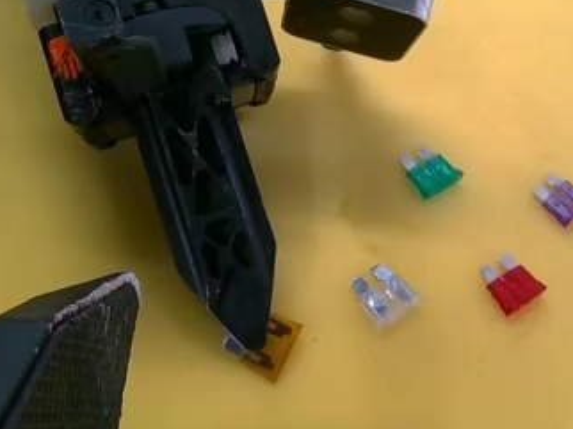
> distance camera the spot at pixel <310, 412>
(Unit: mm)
roughly 203 mm
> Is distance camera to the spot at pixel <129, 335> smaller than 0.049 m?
no
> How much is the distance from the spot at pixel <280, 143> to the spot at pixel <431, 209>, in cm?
roughly 6 cm
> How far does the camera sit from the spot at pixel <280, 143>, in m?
roughly 0.25 m
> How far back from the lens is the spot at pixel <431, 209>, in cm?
roughly 25 cm
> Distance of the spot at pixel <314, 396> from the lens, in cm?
roughly 21 cm
